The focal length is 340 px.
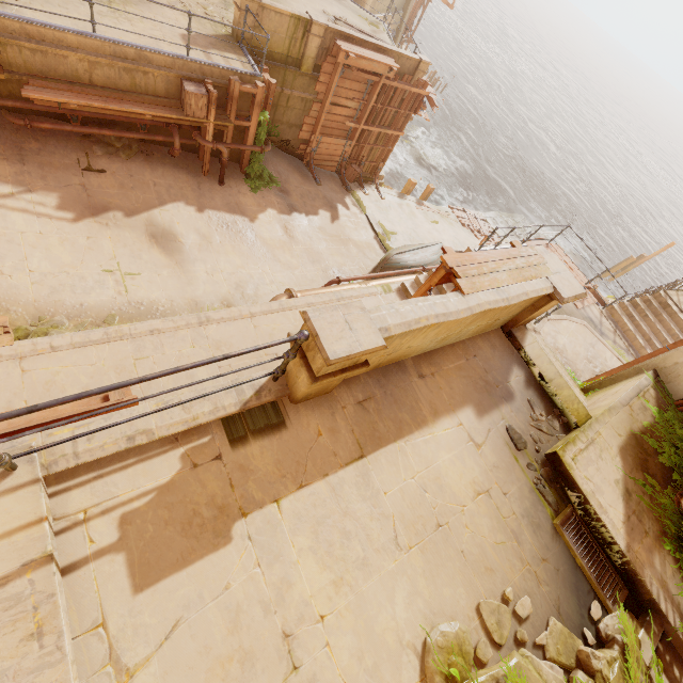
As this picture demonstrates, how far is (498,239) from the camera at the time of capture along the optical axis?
25.6 metres

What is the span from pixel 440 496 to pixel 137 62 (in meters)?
11.7

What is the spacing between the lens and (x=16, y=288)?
7004mm

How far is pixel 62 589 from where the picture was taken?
2322 mm

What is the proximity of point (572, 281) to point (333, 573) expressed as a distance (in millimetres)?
5445

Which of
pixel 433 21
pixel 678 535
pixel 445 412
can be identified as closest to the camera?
pixel 445 412

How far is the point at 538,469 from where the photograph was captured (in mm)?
4715

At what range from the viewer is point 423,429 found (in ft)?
14.0

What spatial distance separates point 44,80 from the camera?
26.2 ft

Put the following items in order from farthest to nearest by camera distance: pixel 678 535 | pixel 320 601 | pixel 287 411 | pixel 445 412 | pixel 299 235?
pixel 299 235
pixel 678 535
pixel 445 412
pixel 287 411
pixel 320 601

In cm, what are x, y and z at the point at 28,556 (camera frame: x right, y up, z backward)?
(-208, -143, -226)

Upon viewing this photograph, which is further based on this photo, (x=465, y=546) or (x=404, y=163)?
(x=404, y=163)

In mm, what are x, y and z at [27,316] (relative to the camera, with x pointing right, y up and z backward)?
(-6262, 500, -6805)

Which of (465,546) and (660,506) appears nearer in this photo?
(465,546)

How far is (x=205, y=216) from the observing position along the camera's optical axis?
35.0ft

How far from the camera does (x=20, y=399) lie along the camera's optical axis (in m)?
5.59

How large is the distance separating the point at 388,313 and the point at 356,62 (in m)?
13.2

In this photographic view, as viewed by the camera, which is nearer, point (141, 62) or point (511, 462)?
point (511, 462)

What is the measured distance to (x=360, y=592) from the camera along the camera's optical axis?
307cm

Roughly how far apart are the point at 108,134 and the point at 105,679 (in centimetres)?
1154

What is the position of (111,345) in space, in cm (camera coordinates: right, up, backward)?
(-443, -7, -658)

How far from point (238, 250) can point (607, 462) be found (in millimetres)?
10365

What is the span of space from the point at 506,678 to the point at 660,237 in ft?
227
